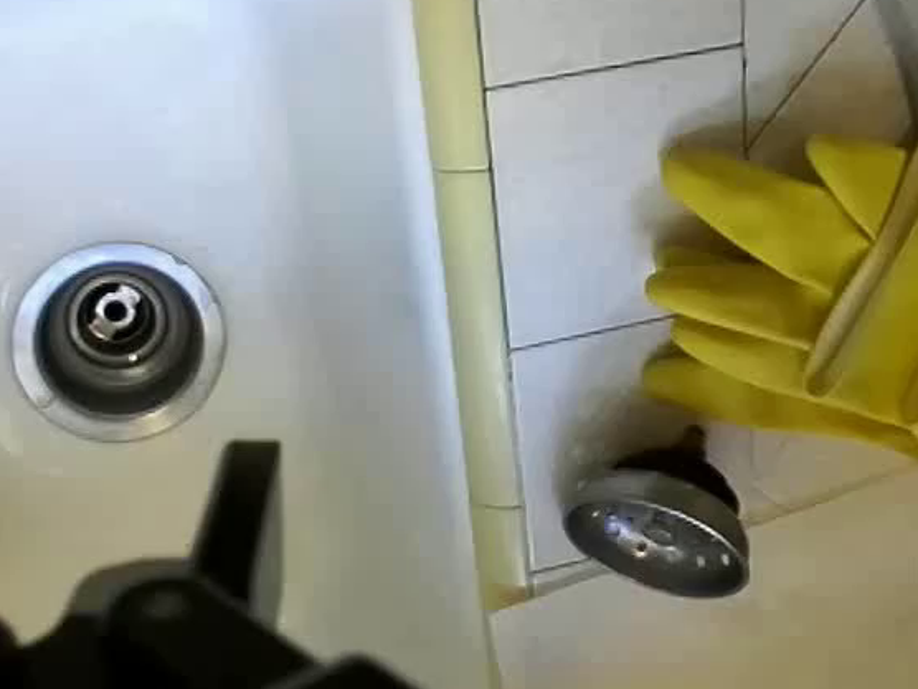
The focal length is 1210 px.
gripper opening for the drain strainer at pixel 121,336: 4.3 inches
the drain strainer at pixel 121,336 depth estimate: 25.8 inches
